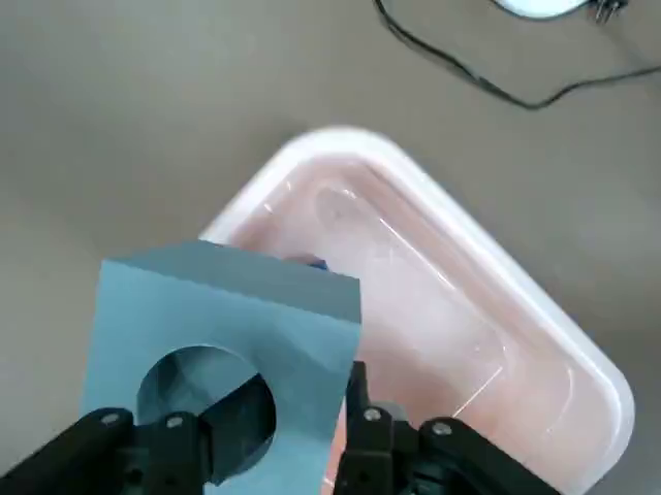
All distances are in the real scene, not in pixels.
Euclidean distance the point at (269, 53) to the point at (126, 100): 0.143 meters
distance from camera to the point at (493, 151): 0.398 meters
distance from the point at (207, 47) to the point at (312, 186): 0.163 meters
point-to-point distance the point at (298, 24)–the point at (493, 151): 0.224 meters
